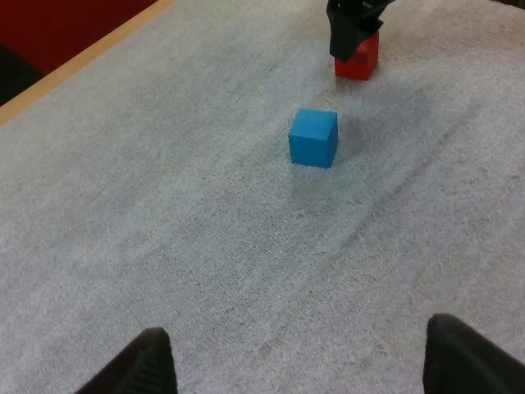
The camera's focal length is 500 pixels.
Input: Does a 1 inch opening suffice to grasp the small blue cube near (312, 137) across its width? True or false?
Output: false
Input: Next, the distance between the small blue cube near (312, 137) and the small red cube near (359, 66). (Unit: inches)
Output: 5.6
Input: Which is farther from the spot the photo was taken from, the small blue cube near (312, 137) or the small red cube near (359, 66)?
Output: small red cube
